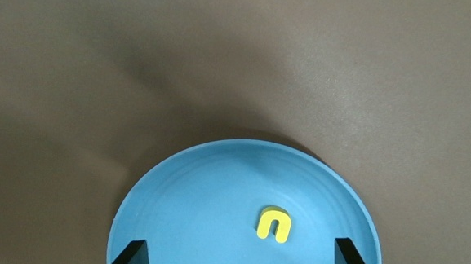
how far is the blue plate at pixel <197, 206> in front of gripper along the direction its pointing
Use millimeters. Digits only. 72
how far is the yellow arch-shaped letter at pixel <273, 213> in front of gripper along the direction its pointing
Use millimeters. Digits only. 67
